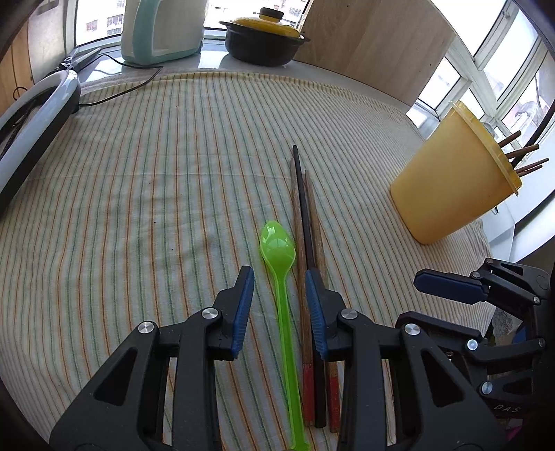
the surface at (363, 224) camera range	191 mm
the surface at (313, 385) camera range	102 mm
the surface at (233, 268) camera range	133 mm
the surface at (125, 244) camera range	114 mm
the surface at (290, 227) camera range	163 mm
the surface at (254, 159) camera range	188 mm
